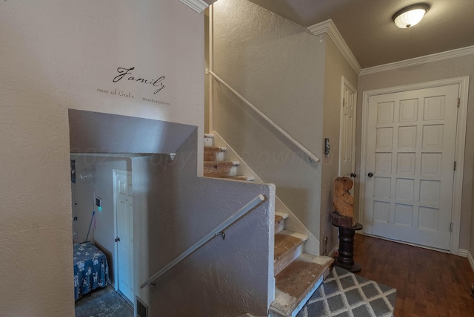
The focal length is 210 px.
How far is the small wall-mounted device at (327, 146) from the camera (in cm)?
203.5
